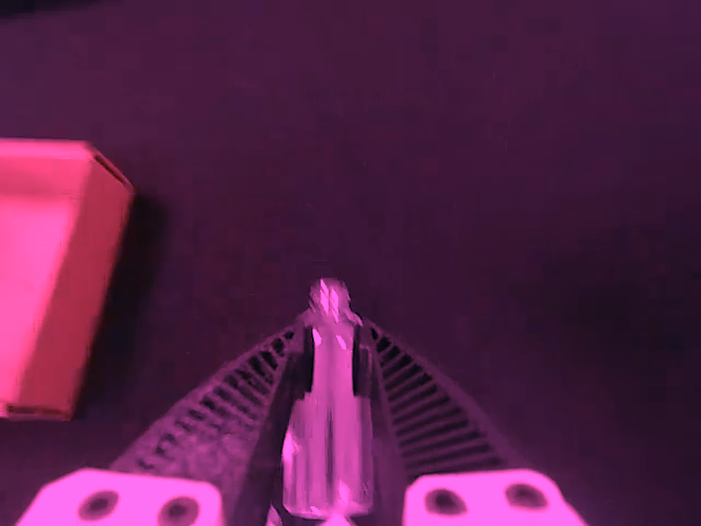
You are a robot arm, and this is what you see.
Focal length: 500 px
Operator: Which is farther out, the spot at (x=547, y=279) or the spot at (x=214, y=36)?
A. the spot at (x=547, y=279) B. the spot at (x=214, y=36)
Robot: B
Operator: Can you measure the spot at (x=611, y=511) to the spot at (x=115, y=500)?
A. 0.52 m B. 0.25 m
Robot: B
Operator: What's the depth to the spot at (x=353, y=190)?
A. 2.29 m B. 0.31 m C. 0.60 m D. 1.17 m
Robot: B
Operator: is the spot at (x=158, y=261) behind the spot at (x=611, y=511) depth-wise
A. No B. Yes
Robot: B
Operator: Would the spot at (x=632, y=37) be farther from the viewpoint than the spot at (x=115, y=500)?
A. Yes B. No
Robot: A
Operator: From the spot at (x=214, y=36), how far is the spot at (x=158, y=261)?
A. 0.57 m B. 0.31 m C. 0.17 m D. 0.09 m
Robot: C
